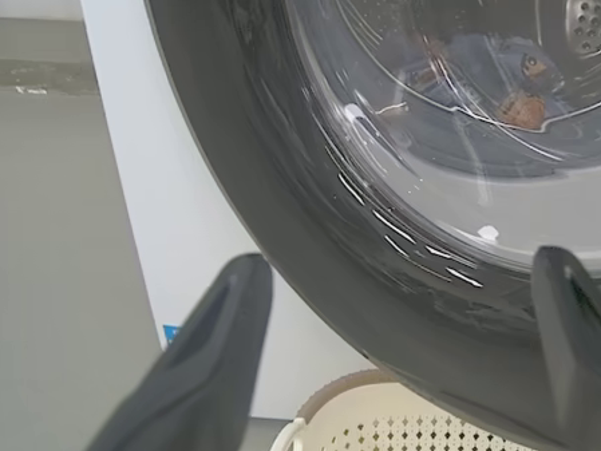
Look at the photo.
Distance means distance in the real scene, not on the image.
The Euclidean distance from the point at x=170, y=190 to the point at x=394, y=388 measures 233 mm.
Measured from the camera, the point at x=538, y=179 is 456 mm away.
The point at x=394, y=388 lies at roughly 528 mm from the camera.
